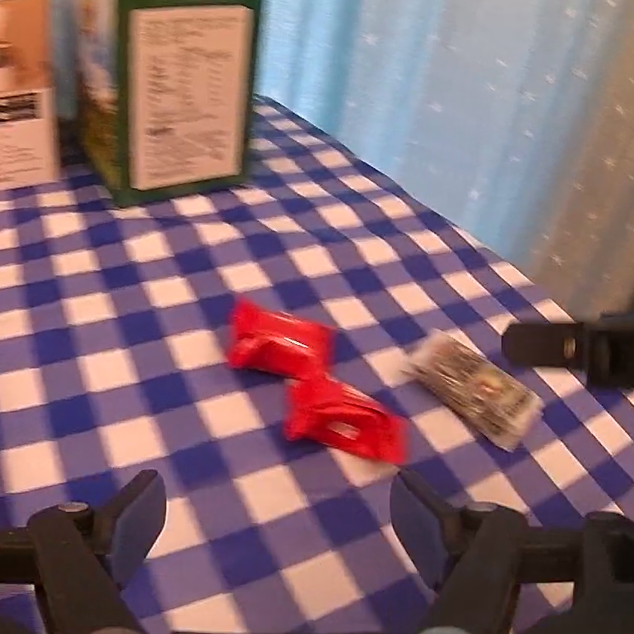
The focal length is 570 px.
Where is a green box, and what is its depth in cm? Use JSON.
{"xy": [167, 31], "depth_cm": 36.6}
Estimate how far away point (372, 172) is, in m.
0.552
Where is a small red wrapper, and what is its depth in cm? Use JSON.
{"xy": [330, 413], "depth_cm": 28.8}
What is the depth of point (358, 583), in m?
0.242
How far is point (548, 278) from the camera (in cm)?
117.4
